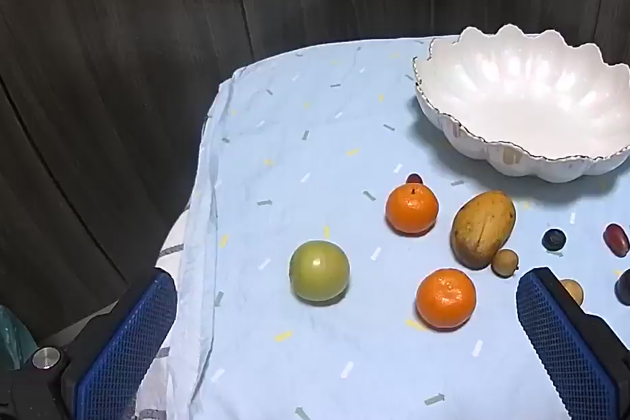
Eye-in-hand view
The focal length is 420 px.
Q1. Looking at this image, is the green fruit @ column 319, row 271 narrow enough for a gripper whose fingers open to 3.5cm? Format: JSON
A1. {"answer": false}

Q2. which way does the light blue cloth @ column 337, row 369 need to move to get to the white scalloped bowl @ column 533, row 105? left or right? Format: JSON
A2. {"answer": "right"}

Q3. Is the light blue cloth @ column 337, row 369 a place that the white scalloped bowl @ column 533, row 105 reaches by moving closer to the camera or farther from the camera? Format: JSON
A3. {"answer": "closer"}

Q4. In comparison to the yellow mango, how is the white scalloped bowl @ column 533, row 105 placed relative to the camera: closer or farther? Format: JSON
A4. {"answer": "farther"}

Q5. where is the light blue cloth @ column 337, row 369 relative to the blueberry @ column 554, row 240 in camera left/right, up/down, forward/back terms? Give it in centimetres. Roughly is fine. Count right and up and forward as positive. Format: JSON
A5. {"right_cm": -19, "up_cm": -8, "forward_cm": -6}

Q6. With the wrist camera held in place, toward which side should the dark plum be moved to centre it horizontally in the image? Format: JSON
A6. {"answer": "left"}

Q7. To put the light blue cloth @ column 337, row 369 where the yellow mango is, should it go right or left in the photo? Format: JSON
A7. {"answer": "right"}

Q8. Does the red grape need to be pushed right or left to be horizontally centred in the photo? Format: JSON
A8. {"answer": "left"}

